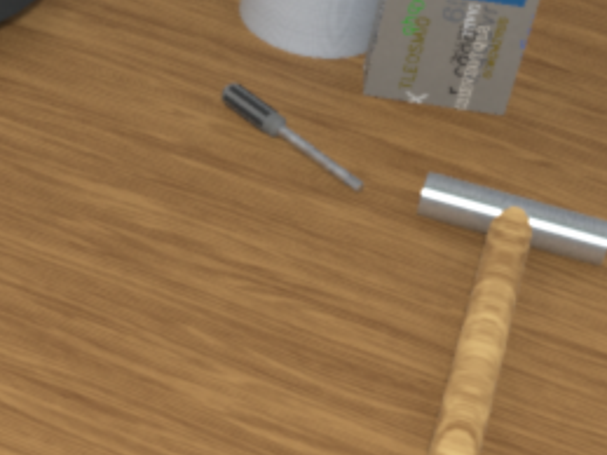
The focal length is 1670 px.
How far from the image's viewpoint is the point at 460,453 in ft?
2.736

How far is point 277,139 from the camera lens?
3.472 ft

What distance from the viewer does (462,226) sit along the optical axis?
101.1 cm

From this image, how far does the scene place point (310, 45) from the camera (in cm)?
113.4

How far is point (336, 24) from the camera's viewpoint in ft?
3.690

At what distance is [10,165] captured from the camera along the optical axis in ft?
3.252

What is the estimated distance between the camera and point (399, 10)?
107.3 cm

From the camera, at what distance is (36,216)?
95.8 cm
